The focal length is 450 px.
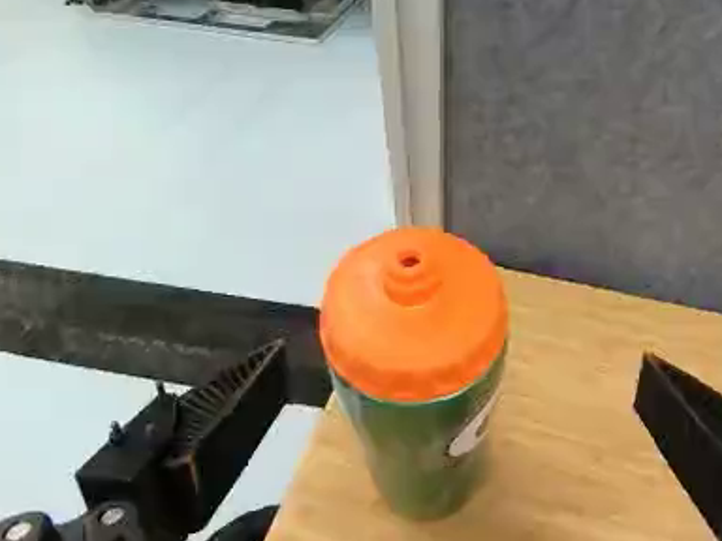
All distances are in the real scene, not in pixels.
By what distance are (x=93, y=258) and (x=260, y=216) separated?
1.614ft

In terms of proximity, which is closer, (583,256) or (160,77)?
(583,256)

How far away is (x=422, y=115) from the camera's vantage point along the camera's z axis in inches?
12.86

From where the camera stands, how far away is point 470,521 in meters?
0.292

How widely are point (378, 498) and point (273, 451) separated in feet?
2.670

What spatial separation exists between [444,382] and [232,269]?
1.349 metres

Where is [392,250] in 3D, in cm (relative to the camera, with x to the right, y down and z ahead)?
(1.1, -0.7, 16.2)

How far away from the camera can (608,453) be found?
0.296m

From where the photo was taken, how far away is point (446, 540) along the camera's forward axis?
0.289 m

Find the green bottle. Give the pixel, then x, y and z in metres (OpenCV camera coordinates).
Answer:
[423,451], at (0.027, 0.079, 0.195)

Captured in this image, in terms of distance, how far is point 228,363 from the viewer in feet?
4.021

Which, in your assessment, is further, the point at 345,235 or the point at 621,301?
the point at 345,235

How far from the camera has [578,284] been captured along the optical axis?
0.390 meters

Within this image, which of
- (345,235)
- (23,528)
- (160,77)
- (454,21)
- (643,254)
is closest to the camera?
(23,528)

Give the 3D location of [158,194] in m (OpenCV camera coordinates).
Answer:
(-0.677, -0.265, 1.721)

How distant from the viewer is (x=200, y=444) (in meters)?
0.137

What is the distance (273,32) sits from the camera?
8.070ft

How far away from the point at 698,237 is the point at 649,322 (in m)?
0.084
